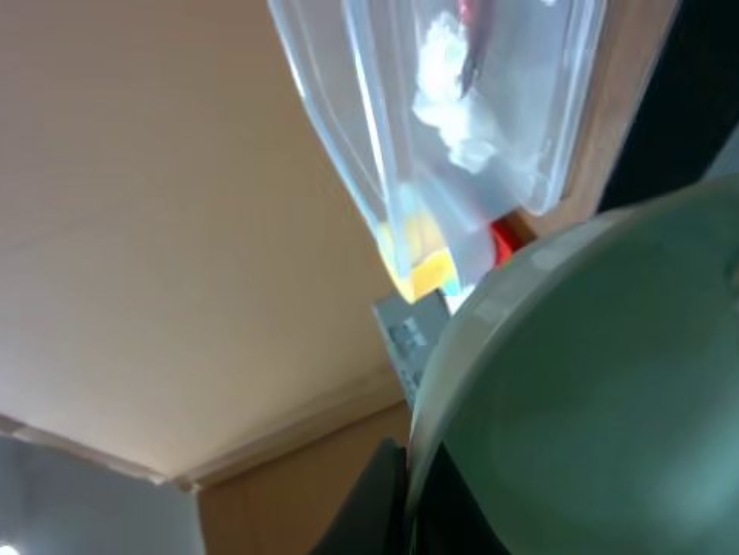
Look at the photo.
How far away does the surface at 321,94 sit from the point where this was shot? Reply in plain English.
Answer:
About 0.381 metres.
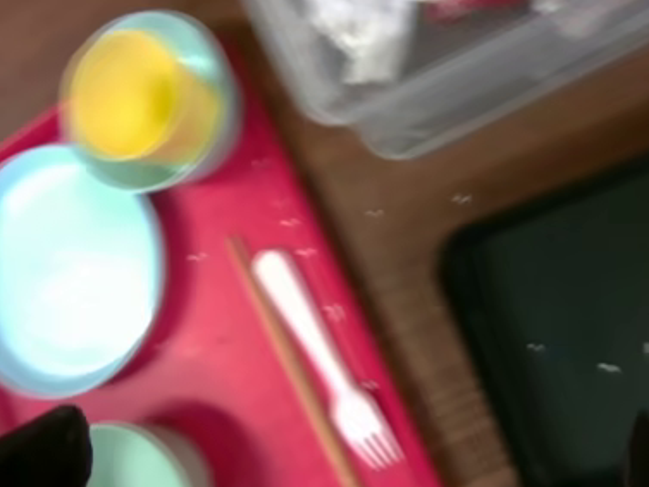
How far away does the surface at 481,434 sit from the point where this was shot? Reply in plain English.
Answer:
About 0.338 metres.
